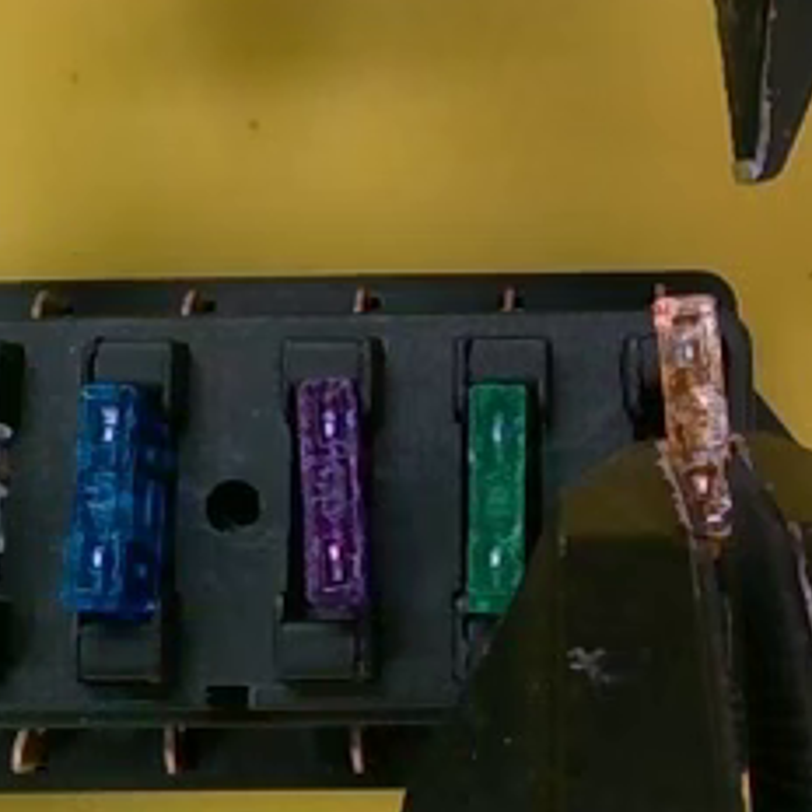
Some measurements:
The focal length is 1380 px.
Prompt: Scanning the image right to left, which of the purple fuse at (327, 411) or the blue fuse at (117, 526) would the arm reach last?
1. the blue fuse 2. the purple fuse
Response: 1.

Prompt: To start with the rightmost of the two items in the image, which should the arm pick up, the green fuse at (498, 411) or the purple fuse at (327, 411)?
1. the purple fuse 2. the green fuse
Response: 2.

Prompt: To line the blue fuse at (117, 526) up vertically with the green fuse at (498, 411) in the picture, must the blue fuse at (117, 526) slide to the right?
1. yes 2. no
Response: 1.

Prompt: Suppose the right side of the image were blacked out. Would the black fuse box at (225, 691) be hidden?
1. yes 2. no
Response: 2.

